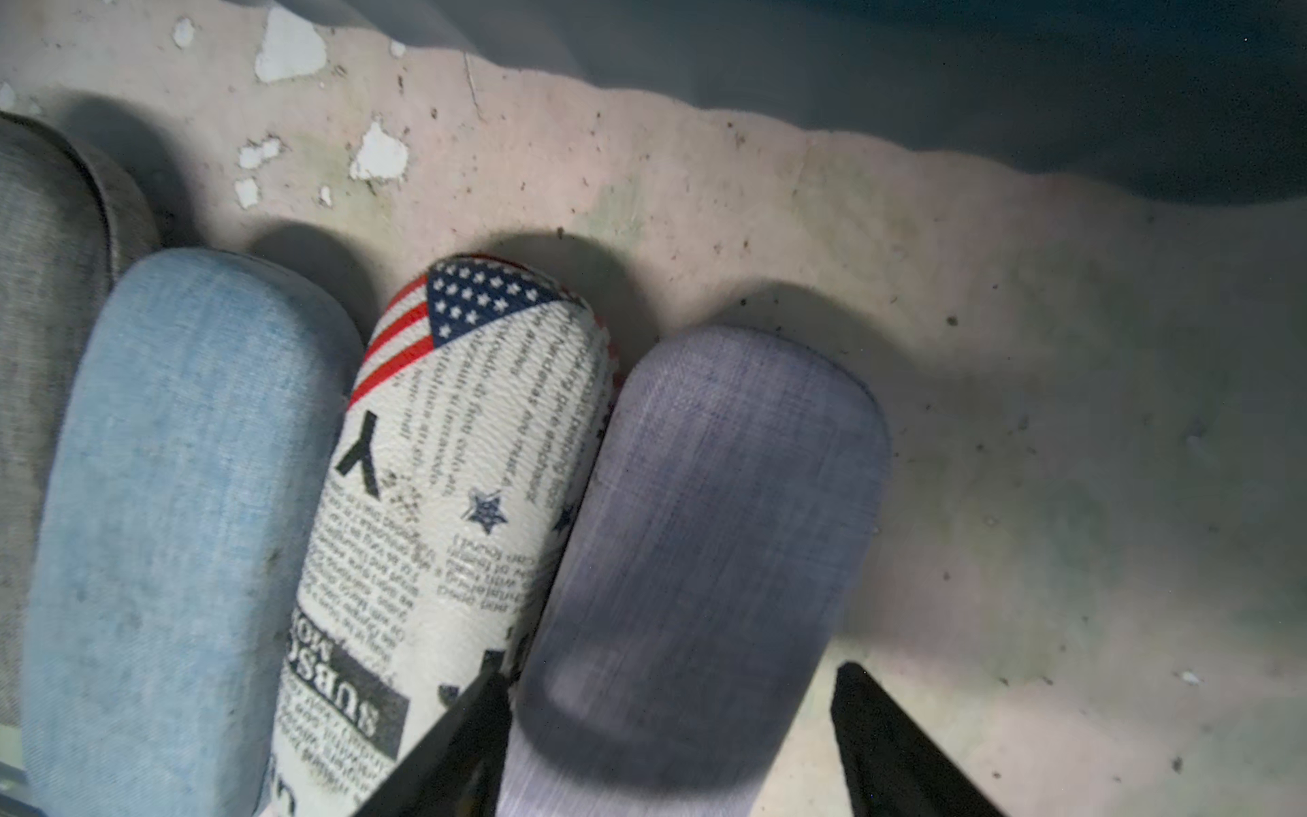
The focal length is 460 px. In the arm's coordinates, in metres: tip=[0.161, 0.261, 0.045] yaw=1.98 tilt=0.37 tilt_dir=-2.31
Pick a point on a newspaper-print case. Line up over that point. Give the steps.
Newspaper-print case: at (460, 496)
Where the gripper would land: (659, 681)
Gap right in the picture ≈ -0.040 m
Gap up in the picture ≈ 0.036 m
Picture right, in the arm's axes = (cos(yaw), sin(yaw)) = (cos(1.98), sin(1.98)) = (-0.398, 0.917)
Picture up, in the arm's axes = (-sin(yaw), cos(yaw)) = (-0.917, -0.398)
Move = gap right * picture right + gap up * picture up = -0.040 * (-0.398, 0.917) + 0.036 * (-0.917, -0.398) = (-0.017, -0.051) m
New position = tip + move = (0.161, 0.261) + (-0.017, -0.051) = (0.144, 0.210) m
Length of the move = sqrt((-0.017)^2 + (-0.051)^2) = 0.054 m
Lined up before the move (within 0.02 m)? 0.054 >= 0.02, so no
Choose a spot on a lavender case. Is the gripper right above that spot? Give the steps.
Lavender case: at (706, 530)
Where the gripper would land: (659, 681)
Gap right in the picture ≈ 0.010 m
Gap up in the picture ≈ 0.031 m
Picture right, in the arm's axes = (cos(yaw), sin(yaw)) = (cos(1.98), sin(1.98)) = (-0.398, 0.917)
Picture up, in the arm's axes = (-sin(yaw), cos(yaw)) = (-0.917, -0.398)
Move = gap right * picture right + gap up * picture up = 0.010 * (-0.398, 0.917) + 0.031 * (-0.917, -0.398) = (-0.032, -0.003) m
New position = tip + move = (0.161, 0.261) + (-0.032, -0.003) = (0.129, 0.258) m
Length of the move = sqrt((-0.032)^2 + (-0.003)^2) = 0.032 m
Lined up (within 0.02 m)? 0.032 >= 0.02, so no
